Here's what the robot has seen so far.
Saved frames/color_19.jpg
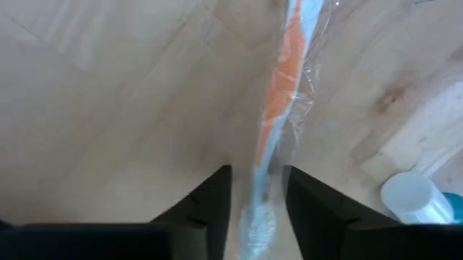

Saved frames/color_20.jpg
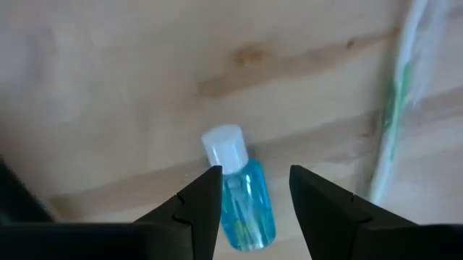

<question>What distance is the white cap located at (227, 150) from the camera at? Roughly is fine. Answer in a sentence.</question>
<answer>The white cap located at (227, 150) is at a depth of 13 cm.</answer>
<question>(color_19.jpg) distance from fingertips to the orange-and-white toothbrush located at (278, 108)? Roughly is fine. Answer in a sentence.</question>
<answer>The gap between the jaw tips and the orange-and-white toothbrush located at (278, 108) is about 3 cm.</answer>
